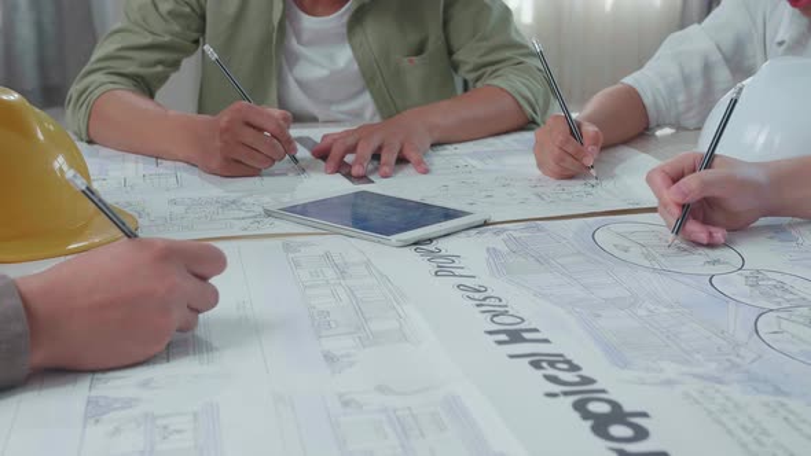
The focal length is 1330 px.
In camera coordinates, the tablet has a depth of 137 centimetres.
Looking through the camera, the spot at (583, 359) is about 105 centimetres away.
The distance from the tablet at pixel (378, 217) to the spot at (583, 359) is 38 centimetres.
The spot at (803, 6) lies at roughly 163 centimetres from the camera.
As the crow flies, the spot at (681, 114) to the spot at (13, 111) is 92 centimetres.
Between the spot at (13, 111) and the spot at (681, 114), the nearer to the camera turns out to be the spot at (13, 111).
